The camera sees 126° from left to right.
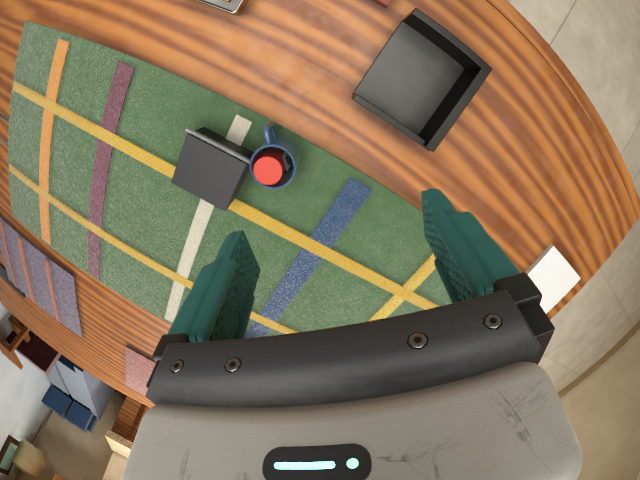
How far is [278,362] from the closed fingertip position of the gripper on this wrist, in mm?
98

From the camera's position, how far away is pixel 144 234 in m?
0.74

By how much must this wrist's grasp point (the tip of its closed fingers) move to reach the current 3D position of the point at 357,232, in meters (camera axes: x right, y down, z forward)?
(0.082, -0.014, 0.542)

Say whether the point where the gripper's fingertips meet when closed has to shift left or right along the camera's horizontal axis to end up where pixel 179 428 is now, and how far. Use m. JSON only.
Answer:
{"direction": "left", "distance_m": 0.039}

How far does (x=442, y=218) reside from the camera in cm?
11.3

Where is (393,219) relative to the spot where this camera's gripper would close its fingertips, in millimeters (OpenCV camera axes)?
(165, -45, 519)

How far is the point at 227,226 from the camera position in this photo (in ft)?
2.32

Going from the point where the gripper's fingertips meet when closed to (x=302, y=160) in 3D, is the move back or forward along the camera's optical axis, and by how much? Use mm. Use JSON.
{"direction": "forward", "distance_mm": 458}

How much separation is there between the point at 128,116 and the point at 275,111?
1.226 ft

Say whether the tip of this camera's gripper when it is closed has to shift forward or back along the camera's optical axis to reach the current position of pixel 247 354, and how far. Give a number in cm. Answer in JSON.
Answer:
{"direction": "back", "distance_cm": 8.7}

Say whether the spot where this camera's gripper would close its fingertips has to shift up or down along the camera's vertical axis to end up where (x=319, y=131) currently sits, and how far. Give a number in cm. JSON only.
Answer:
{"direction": "up", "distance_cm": 22.8}

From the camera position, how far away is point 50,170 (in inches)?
24.97

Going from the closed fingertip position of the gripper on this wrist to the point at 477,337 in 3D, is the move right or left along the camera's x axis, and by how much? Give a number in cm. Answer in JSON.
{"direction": "right", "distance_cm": 2.5}

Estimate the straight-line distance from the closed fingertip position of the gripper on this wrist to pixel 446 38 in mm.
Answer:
477

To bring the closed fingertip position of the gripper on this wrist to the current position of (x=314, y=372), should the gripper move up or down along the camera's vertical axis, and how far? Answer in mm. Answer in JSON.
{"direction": "down", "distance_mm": 32}

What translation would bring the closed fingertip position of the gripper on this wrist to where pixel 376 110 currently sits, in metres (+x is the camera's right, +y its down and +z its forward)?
(0.096, -0.235, 0.342)

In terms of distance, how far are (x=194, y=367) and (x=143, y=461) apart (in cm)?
2.8

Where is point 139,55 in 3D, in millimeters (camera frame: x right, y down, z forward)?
(-426, -435, 499)

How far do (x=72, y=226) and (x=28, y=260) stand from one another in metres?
0.53

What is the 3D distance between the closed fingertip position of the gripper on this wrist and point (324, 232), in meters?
0.54
